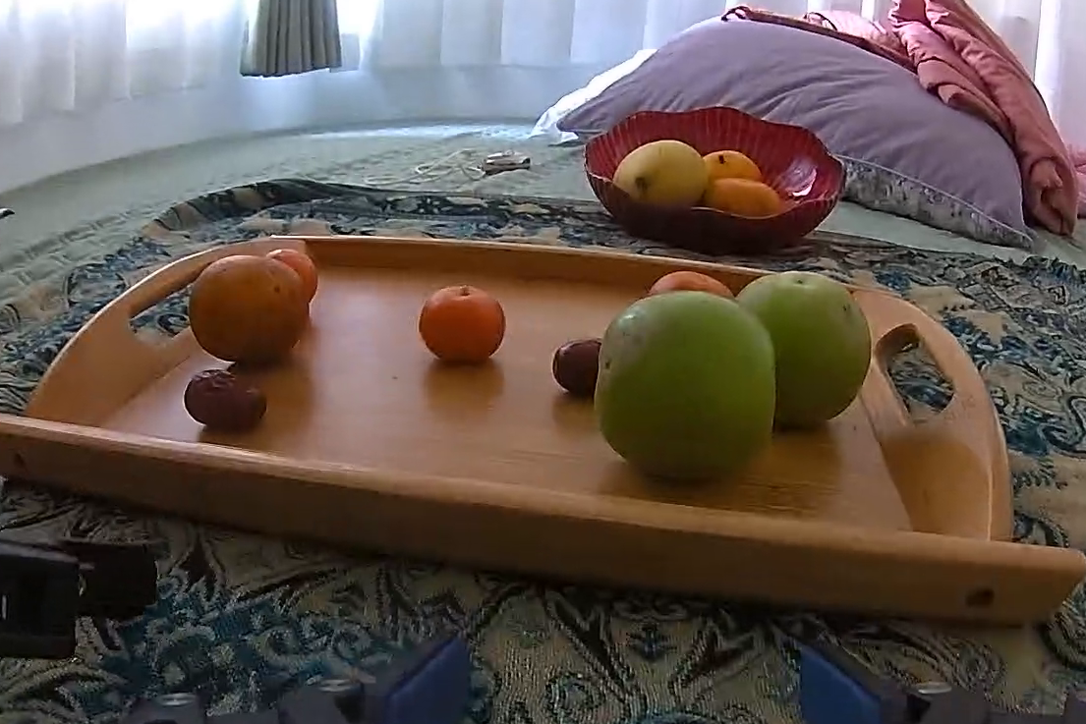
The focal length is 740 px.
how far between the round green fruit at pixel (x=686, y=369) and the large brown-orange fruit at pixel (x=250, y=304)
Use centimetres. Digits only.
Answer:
17.6
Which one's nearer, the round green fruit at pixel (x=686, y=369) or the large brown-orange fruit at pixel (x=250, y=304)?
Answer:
round green fruit
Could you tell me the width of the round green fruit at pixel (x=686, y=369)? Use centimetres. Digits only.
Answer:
5.1
